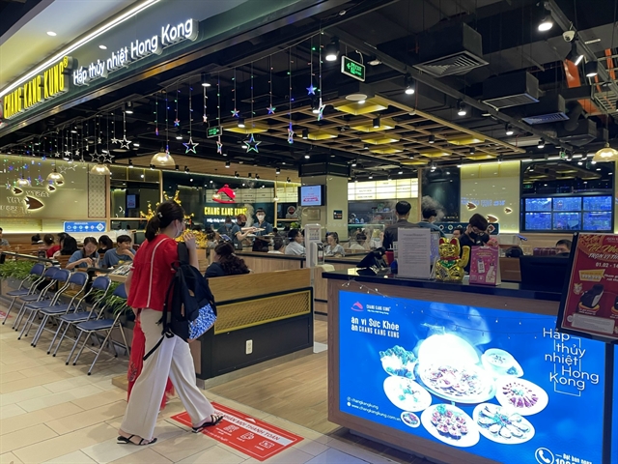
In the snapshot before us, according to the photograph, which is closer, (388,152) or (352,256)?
(352,256)

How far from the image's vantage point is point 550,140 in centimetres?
1004

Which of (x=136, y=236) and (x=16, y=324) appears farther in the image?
(x=136, y=236)

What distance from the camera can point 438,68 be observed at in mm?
4707

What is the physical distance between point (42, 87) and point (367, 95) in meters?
4.71

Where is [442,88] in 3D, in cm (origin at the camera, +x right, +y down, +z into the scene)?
(201, -216, 657)

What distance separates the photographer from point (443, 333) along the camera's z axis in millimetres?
2656

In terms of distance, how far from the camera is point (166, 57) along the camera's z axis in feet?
15.1

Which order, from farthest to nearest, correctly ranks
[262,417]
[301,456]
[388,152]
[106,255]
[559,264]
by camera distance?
1. [388,152]
2. [106,255]
3. [262,417]
4. [301,456]
5. [559,264]

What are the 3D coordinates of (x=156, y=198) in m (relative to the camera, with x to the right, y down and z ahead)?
(-5.85, -1.28, 16.78)

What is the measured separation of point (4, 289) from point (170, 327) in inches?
308

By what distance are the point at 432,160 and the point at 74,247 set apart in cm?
975

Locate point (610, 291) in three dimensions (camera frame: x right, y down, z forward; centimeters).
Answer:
(132, 26, 190)

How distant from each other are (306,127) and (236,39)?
14.0 feet

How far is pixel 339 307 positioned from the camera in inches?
127

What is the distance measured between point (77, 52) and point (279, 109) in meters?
2.90

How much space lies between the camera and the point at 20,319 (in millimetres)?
6867

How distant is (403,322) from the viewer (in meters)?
2.84

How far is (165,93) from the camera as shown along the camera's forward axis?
7840 mm

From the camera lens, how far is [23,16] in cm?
449

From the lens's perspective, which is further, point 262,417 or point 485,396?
point 262,417

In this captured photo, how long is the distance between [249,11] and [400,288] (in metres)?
2.79

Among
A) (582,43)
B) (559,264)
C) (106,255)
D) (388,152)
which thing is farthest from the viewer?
(388,152)
